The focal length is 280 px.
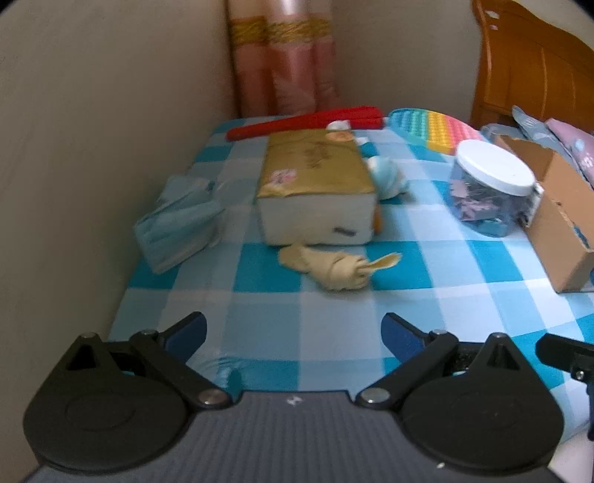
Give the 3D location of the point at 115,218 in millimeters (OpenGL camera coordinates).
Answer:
(-166, 29, -217)

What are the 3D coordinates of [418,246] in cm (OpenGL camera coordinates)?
(11.9, 0.3, -24.7)

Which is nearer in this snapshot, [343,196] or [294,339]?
[294,339]

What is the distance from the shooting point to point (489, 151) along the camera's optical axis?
0.805 feet

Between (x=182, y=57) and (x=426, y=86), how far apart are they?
1098 millimetres

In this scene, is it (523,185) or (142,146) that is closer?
(523,185)

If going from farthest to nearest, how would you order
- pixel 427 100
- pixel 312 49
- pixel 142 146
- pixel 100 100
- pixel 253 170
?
pixel 427 100 > pixel 312 49 > pixel 253 170 > pixel 142 146 > pixel 100 100

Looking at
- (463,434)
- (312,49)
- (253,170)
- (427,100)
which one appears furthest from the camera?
(427,100)

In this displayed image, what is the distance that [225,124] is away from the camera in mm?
496

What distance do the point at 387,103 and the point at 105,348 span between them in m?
1.29

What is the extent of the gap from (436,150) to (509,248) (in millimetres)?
225

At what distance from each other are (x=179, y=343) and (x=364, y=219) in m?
0.17

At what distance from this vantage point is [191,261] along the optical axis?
0.813ft

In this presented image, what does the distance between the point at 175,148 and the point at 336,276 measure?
28.0 cm

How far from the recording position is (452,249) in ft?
0.79

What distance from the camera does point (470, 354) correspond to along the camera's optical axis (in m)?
0.08

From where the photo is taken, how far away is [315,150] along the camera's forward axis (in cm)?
25.5

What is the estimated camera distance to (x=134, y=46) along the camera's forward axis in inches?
7.66

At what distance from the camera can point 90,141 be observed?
0.17 m

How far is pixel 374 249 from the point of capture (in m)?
0.25

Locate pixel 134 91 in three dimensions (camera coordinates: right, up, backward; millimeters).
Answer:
(-167, 165, -219)

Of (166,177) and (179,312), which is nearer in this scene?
(179,312)

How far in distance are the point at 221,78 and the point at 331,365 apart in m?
0.57
